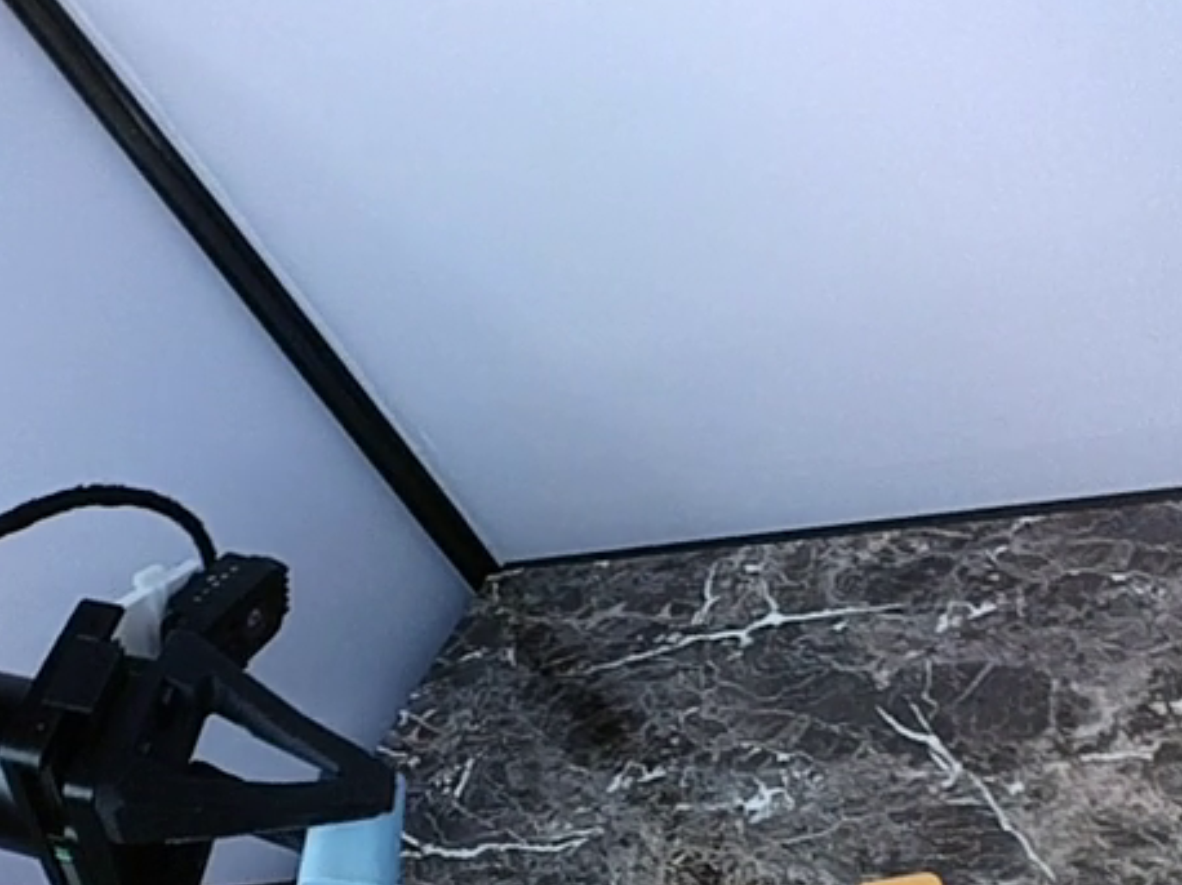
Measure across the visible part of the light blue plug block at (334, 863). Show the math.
Physical span ≈ 2.8 cm
Edges: (299, 861), (397, 867)
Span in the image = √((397 - 299)² + (867 - 861)²) = 98 px
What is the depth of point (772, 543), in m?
0.694
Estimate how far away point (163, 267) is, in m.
0.757
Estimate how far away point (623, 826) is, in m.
0.571
